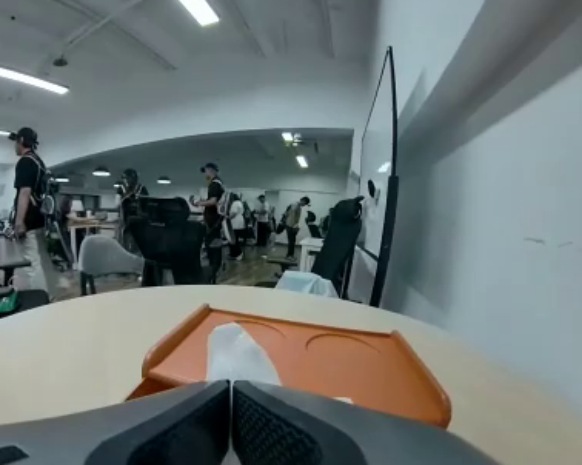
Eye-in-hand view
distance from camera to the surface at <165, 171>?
approx. 432.0 cm

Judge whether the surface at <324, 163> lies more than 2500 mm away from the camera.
yep

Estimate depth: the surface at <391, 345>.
approx. 24.9 cm

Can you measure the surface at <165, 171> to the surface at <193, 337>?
approx. 499.2 cm

